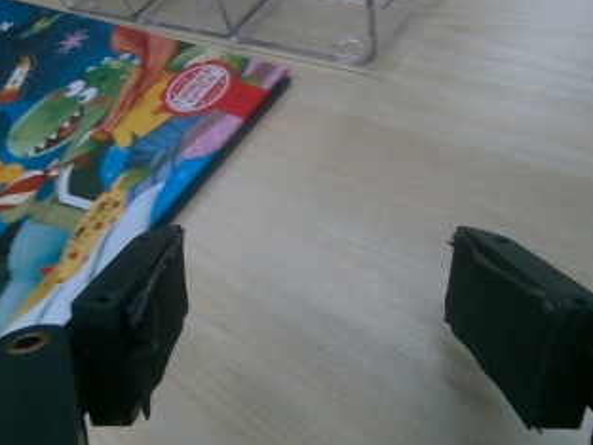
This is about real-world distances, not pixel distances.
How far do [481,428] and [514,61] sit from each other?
0.450 ft

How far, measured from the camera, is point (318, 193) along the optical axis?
0.15 m

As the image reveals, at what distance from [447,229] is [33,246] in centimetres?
15.8

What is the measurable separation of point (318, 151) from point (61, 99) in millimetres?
149

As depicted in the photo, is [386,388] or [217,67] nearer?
[386,388]

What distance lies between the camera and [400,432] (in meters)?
0.11

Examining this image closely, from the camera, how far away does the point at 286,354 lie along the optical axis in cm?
12.2

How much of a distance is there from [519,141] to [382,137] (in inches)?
1.83

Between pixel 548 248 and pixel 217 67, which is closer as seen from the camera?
pixel 548 248

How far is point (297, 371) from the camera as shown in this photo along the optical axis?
0.12 meters

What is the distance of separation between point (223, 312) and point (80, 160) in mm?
107

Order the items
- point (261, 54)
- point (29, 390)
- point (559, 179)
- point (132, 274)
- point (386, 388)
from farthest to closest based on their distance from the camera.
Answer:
point (261, 54) > point (559, 179) > point (386, 388) > point (132, 274) > point (29, 390)

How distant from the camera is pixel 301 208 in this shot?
0.492ft

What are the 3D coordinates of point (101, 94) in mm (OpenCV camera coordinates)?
(-101, -67, 210)

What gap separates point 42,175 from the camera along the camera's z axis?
0.606ft

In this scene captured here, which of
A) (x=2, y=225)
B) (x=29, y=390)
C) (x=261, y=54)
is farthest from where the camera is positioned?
(x=261, y=54)

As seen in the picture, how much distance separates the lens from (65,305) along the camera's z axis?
0.14 meters

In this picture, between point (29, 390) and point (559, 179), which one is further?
point (559, 179)

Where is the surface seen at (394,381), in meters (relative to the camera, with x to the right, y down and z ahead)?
(0.026, 0.043, 0.113)

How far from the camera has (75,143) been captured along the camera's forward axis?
0.630ft

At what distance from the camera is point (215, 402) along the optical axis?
0.12 meters

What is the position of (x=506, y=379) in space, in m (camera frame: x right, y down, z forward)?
(0.038, 0.028, 0.075)

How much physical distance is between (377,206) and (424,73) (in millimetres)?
69
